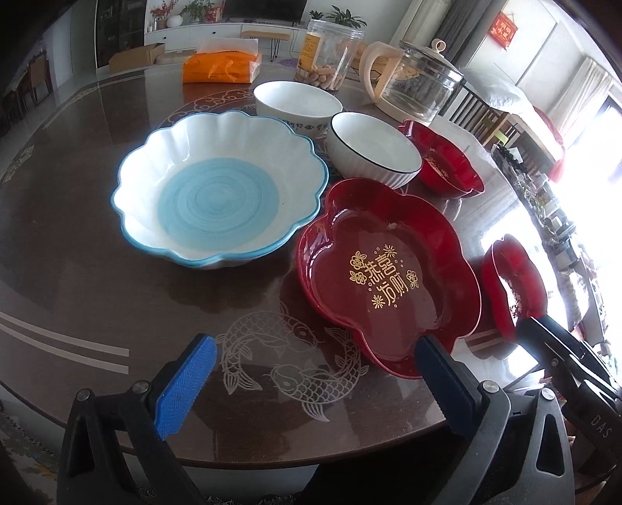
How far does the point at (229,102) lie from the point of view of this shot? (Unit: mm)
approx. 296 mm
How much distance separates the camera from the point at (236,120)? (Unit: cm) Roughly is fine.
approx. 20 cm
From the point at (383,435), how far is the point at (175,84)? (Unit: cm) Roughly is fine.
approx. 61 cm
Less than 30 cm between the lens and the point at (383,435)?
yes
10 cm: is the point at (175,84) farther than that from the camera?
yes
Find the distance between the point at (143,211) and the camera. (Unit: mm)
approx. 158 mm
